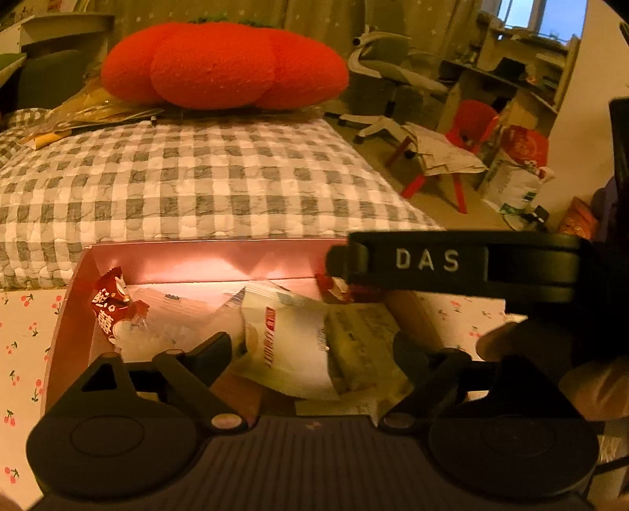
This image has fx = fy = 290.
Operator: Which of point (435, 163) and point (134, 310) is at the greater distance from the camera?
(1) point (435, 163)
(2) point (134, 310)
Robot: (1)
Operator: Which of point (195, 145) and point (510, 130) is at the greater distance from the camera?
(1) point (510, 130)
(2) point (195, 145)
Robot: (1)
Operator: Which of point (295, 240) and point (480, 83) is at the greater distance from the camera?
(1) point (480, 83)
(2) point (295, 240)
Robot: (1)
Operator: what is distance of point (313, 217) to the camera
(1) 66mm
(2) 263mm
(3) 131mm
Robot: (2)
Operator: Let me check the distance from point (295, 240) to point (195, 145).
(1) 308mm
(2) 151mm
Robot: (2)
